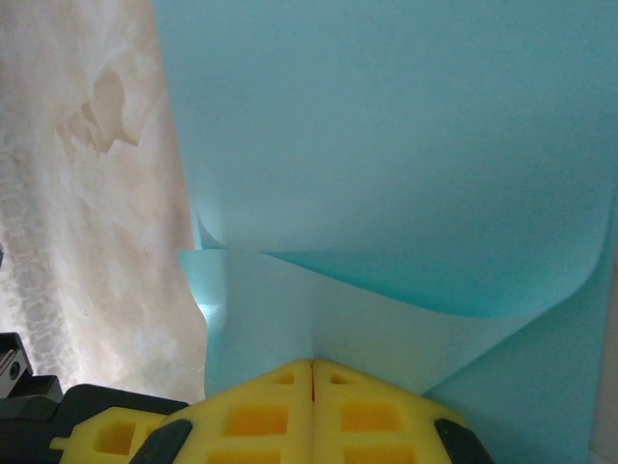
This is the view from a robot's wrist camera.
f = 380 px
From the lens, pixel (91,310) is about 20.8 centimeters away.
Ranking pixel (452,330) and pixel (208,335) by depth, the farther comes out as pixel (208,335).
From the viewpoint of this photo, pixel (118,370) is 19.9 centimeters away.
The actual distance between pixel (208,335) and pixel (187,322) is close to 1.3 centimeters.
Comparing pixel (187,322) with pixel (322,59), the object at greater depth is pixel (187,322).
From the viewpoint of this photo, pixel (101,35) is 12.8 centimeters away.
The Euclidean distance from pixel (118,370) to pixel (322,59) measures 19.5 centimeters.
